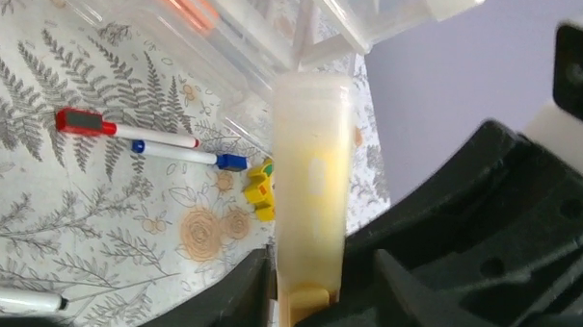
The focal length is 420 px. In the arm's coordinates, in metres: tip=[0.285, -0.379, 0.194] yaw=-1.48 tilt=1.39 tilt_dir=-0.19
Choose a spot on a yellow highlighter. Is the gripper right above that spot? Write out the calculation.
Yellow highlighter: at (312, 105)
Where the gripper would land: (321, 253)
Offset right in the picture ~ -0.044 m
Offset up in the picture ~ 0.028 m
Picture right, in the arm's axes = (cos(yaw), sin(yaw)) = (cos(-1.48), sin(-1.48)) = (0.091, -0.996)
Picture up, in the arm's axes = (-sin(yaw), cos(yaw)) = (0.996, 0.091)
Move = offset right * picture right + offset up * picture up = -0.044 * (0.091, -0.996) + 0.028 * (0.996, 0.091) = (0.024, 0.046) m
Goal = tip + move = (0.285, -0.379) + (0.024, 0.046) = (0.309, -0.333) m
Distance to move = sqrt(0.024**2 + 0.046**2) = 0.052 m
Lined up (within 0.02 m)? 0.052 >= 0.02, so no
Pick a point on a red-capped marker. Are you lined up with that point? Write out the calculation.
Red-capped marker: at (80, 122)
Where the gripper would land: (321, 253)
Offset right in the picture ~ -0.020 m
Offset up in the picture ~ 0.102 m
Picture right, in the arm's axes = (cos(yaw), sin(yaw)) = (cos(-1.48), sin(-1.48)) = (0.091, -0.996)
Picture up, in the arm's axes = (-sin(yaw), cos(yaw)) = (0.996, 0.091)
Move = offset right * picture right + offset up * picture up = -0.020 * (0.091, -0.996) + 0.102 * (0.996, 0.091) = (0.100, 0.029) m
Goal = tip + move = (0.285, -0.379) + (0.100, 0.029) = (0.385, -0.350) m
Distance to move = sqrt(0.100**2 + 0.029**2) = 0.104 m
Lined up (within 0.02 m)? 0.104 >= 0.02, so no
